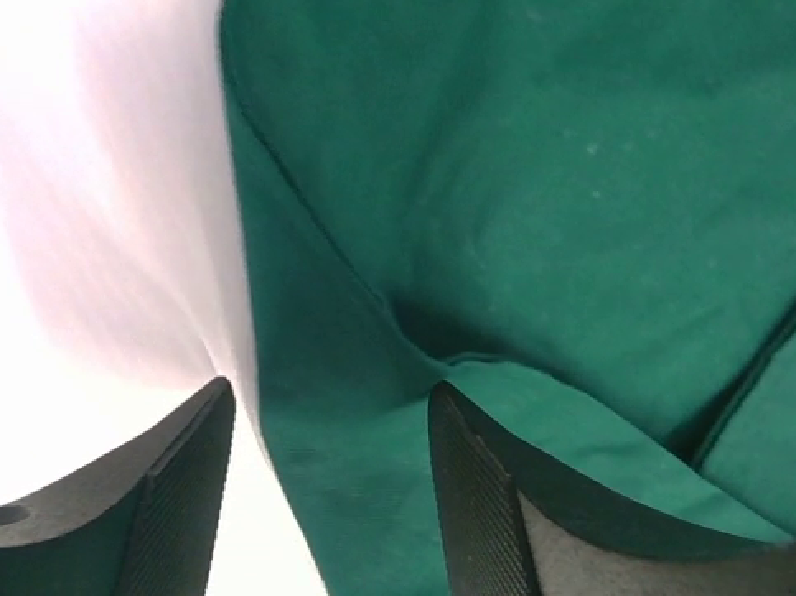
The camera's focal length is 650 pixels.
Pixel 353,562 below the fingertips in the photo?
Yes

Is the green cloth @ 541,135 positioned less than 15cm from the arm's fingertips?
Yes

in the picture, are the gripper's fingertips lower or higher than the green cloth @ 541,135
Lower

